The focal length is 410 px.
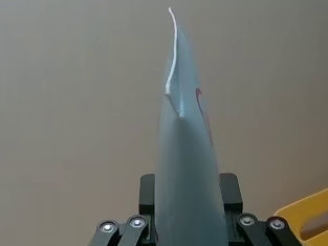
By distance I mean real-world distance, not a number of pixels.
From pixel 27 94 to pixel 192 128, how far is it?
0.799 feet

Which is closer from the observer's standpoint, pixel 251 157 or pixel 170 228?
pixel 170 228

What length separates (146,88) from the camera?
0.390 m

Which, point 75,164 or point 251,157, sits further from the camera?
point 251,157

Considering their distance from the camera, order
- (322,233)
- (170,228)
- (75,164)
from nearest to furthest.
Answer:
(170,228) → (75,164) → (322,233)

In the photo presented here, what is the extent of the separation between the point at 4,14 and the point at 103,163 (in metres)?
0.153

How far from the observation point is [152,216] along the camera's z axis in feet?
0.521

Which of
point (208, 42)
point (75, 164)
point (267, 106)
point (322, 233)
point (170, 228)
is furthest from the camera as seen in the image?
point (322, 233)

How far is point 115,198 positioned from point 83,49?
143 mm

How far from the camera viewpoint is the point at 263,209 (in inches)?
19.99

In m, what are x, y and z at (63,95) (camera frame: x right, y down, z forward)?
(-0.085, -0.023, 0.350)

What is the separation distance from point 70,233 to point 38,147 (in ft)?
0.287

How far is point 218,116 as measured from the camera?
442 mm

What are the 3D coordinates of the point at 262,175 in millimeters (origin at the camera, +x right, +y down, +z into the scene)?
(119, 63, 496)

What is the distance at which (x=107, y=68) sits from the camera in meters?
0.366

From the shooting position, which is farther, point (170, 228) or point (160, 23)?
point (160, 23)

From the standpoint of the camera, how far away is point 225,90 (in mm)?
441

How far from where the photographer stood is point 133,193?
40.4 cm

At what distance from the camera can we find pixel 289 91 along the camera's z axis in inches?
19.39

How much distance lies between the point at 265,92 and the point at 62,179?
0.247 meters

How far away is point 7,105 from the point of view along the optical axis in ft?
1.078

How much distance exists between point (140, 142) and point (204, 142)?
10.74 inches

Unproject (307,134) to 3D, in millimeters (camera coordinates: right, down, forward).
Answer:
(184, 15, 525)
